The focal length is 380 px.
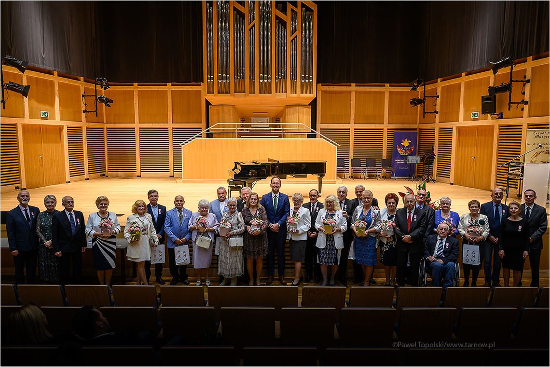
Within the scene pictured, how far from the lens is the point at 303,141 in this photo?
1226cm

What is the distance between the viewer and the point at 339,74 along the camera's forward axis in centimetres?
1386

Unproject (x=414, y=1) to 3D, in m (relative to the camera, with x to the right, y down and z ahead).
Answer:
(4.94, -6.44, 13.55)

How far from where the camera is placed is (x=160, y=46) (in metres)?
13.8

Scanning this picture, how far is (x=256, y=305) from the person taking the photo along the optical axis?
3670mm

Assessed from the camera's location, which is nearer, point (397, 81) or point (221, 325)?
point (221, 325)

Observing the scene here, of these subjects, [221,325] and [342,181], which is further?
[342,181]

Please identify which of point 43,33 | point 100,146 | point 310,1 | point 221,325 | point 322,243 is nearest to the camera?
point 221,325

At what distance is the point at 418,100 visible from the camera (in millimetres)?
13711

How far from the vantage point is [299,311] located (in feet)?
10.0

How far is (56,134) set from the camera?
12.8 metres

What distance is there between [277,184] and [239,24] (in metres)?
8.94

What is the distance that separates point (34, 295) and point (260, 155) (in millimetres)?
8978

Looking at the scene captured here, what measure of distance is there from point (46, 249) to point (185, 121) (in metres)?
10.6

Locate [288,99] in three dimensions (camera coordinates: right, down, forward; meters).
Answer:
(0.45, -2.84, 12.95)

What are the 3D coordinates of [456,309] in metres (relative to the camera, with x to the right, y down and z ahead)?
(1.47, 1.02, 3.11)

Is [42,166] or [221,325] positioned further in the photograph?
[42,166]

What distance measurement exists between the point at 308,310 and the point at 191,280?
3061 mm

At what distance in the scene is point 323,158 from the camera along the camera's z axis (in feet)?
40.3

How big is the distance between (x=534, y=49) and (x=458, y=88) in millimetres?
4430

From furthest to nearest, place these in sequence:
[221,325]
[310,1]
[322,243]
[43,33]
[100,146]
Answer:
[100,146] → [310,1] → [43,33] → [322,243] → [221,325]

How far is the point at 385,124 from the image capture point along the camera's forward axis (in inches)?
588

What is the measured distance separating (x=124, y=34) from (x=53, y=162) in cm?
512
